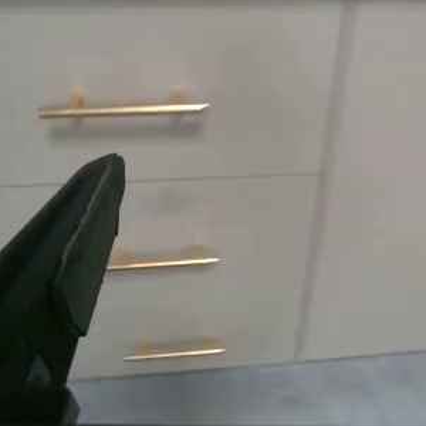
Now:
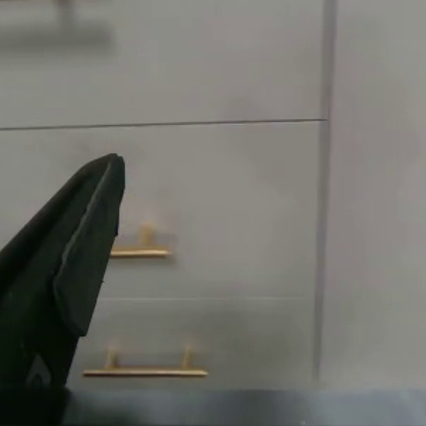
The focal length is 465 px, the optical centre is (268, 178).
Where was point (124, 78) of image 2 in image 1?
[208, 155]
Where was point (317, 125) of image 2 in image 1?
[317, 177]
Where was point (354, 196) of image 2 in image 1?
[333, 221]
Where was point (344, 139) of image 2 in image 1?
[330, 187]
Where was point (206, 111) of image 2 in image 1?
[252, 172]
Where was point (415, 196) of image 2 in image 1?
[370, 220]
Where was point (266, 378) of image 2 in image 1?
[257, 363]
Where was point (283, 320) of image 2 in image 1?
[277, 313]
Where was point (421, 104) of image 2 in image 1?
[375, 166]
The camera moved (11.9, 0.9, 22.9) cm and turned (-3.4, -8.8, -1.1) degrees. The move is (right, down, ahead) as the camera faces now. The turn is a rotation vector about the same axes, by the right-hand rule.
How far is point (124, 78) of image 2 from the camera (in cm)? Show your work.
Match in image 1: (208, 155)
Lens distortion: small
Without the rotation = (208, 155) rotated by (3.4, 8.8, 1.1) degrees = (280, 127)
Parallax in x = 280 − 124 = 156 px
Pixels from centre = 280 − 268 = 12 px
Depth = (focal length × move right − pixels from centre × move ahead) / parallax = (465 × 11.9 − 12 × 22.9) / 156 = (5533.5 − 274.8) / 156 = 5258.7 / 156 = 33.7 cm
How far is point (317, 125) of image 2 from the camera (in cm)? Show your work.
Match in image 1: (317, 177)
Lens distortion: small
Without the rotation = (317, 177) rotated by (3.4, 8.8, 1.1) degrees = (391, 151)
Parallax in x = 391 − 317 = 74 px
Pixels from centre = 391 − 268 = 123 px
Depth = (focal length × move right − pixels from centre × move ahead) / parallax = (465 × 11.9 − 123 × 22.9) / 74 = (5533.5 − 2816.7) / 74 = 2716.8 / 74 = 36.7 cm
